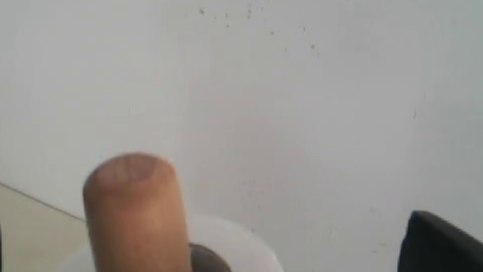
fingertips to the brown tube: left by 1.6 cm, up by 0.6 cm and back by 0.2 cm
